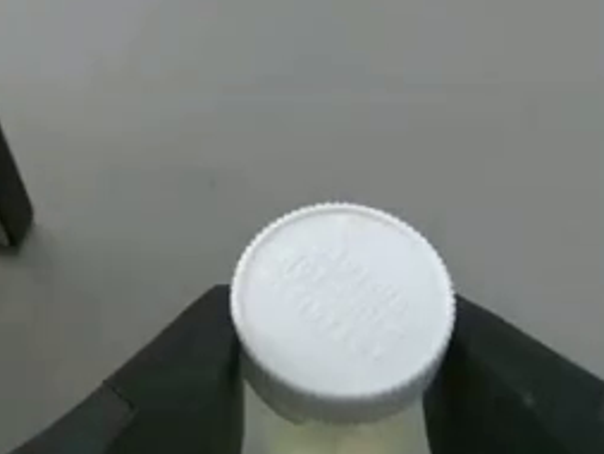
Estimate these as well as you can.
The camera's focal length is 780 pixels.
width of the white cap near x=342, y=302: 26 mm.
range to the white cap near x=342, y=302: 94 mm.
